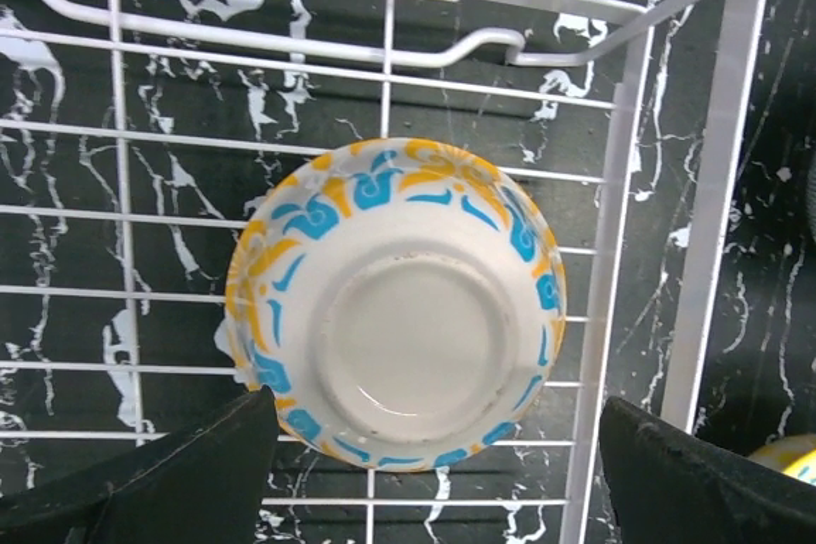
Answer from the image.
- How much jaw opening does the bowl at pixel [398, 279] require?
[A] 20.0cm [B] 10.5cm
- B
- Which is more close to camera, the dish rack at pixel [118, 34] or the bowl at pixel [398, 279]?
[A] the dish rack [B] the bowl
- B
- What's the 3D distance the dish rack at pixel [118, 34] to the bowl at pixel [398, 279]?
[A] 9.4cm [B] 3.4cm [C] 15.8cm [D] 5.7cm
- C
